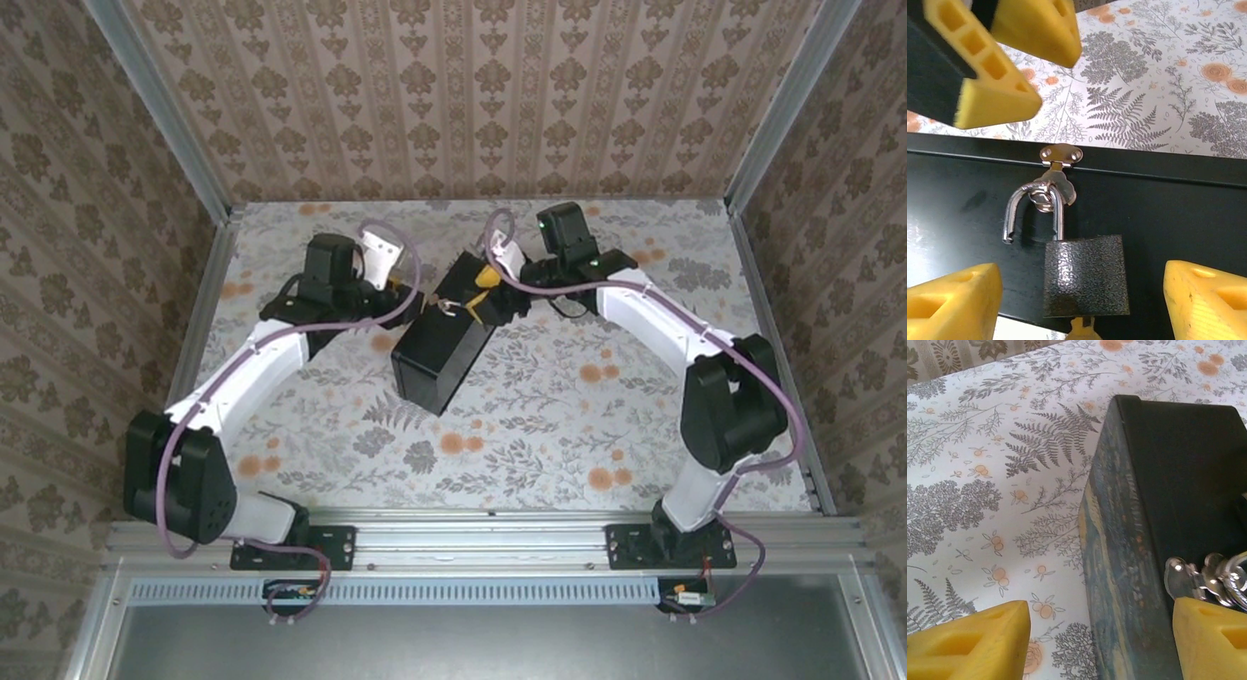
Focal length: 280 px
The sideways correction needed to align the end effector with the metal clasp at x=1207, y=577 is two inches to the right.
